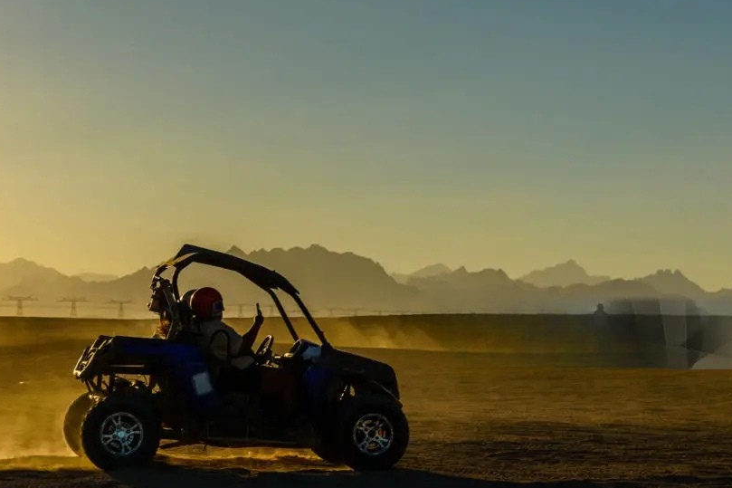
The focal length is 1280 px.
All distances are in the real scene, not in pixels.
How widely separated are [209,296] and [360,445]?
2.56 meters

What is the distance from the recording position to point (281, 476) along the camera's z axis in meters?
14.7

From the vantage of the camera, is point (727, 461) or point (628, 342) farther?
point (628, 342)

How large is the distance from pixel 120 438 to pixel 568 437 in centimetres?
815

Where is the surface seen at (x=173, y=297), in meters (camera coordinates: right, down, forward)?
(-2.33, 0.65, 15.50)

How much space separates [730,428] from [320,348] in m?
9.57

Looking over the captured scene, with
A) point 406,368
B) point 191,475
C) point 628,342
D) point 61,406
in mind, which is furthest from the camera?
point 628,342

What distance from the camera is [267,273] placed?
15671 millimetres

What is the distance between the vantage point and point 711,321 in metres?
74.0

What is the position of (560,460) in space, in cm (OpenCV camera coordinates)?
(258, 287, 1709)

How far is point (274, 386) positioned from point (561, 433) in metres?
7.10

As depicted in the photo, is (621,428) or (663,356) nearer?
(621,428)

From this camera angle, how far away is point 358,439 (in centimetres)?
1545

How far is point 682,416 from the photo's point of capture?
2511 cm

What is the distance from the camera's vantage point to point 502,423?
23.3 metres

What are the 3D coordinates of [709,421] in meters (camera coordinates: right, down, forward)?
(6.39, 3.29, 23.94)

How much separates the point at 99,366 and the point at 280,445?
2.37 metres

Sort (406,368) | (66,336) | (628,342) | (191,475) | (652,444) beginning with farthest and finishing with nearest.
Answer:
(628,342) → (66,336) → (406,368) → (652,444) → (191,475)

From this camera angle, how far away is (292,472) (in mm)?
15269

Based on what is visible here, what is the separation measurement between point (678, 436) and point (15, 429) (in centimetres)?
1179

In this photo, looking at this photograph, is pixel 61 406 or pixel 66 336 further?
pixel 66 336

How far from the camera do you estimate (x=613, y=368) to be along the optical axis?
44.7 meters

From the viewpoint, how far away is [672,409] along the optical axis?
27.1m
